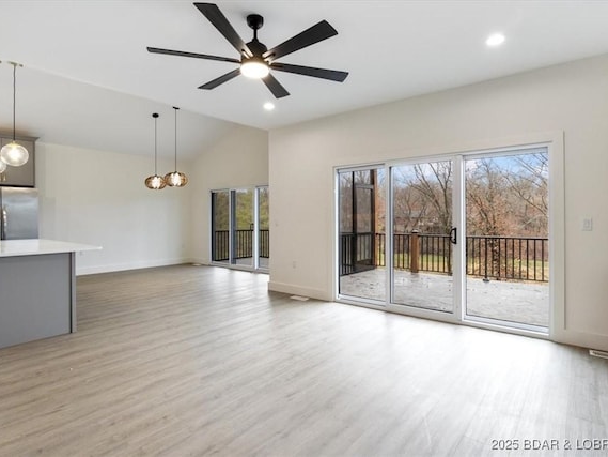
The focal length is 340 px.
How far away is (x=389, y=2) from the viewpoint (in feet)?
8.28

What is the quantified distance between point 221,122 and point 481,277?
6.39 metres

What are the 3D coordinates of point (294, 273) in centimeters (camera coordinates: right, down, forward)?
(-17, 77, 578)

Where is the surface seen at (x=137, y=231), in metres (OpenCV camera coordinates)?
(-4.24, 0.08, 8.60)

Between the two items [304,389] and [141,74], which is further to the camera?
[141,74]

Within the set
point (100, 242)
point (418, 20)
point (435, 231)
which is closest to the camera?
point (418, 20)

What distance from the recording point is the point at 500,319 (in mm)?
4042

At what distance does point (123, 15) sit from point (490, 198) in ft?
13.7

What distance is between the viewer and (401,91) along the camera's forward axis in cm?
426

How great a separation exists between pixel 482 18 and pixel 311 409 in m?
3.22

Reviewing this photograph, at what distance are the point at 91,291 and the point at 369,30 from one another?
592 cm

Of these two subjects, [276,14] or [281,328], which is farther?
[281,328]

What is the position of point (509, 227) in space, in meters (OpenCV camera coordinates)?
(2.50, -0.01, 4.16)

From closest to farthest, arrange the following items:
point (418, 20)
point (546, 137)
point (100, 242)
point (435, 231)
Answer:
point (418, 20) < point (546, 137) < point (435, 231) < point (100, 242)

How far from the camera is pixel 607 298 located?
10.8ft

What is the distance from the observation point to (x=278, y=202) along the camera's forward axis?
6.00m

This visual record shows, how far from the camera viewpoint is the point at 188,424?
83.1 inches

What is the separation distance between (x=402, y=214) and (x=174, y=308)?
11.4 ft

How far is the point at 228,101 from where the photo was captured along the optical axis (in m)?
4.60

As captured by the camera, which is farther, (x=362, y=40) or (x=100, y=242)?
(x=100, y=242)

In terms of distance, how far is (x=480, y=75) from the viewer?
3756 millimetres

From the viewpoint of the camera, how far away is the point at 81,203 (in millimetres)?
7643

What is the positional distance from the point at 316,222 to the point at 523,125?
2.97m
